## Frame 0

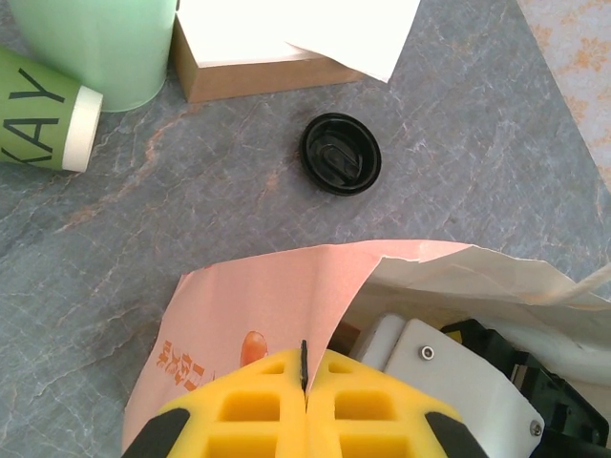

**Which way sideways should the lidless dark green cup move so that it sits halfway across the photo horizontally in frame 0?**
Right.

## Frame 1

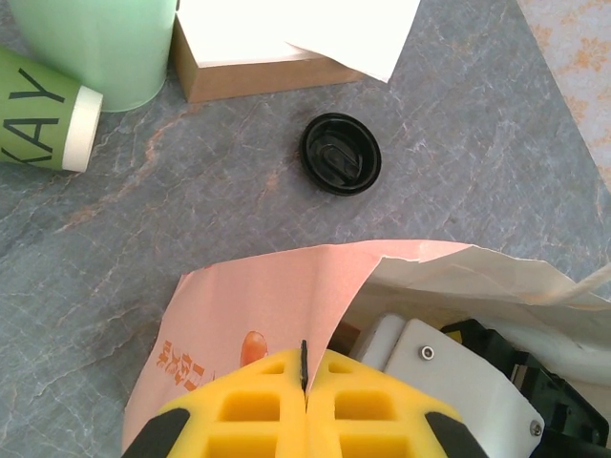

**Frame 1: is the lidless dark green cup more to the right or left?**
Left.

